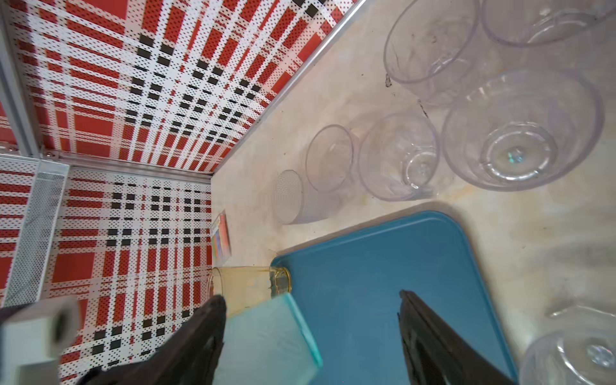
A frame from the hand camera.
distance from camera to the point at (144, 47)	43 centimeters.
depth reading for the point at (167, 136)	67 centimeters.
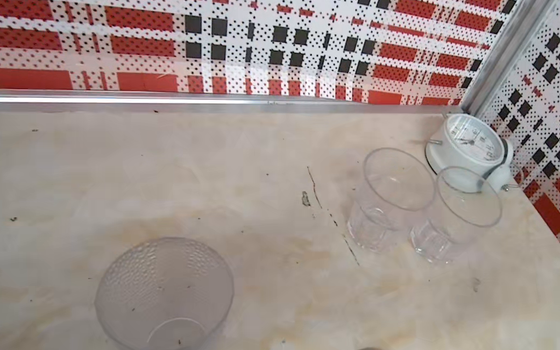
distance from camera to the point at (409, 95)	65 centimeters.
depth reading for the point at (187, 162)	45 centimeters.
